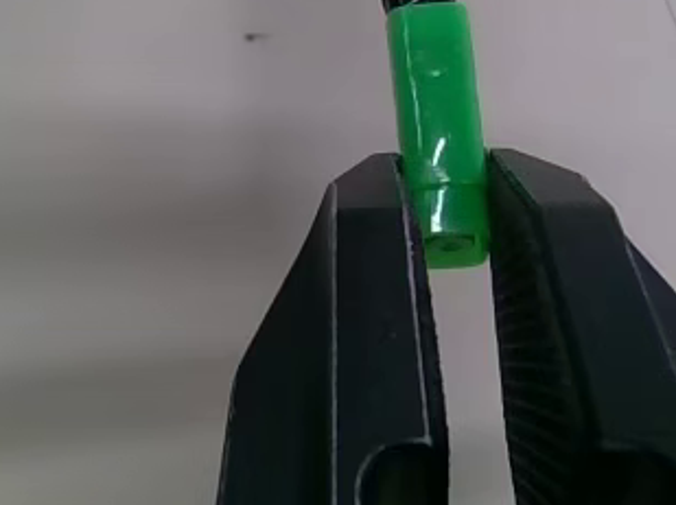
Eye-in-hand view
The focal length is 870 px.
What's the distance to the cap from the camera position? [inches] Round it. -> ~4 inches
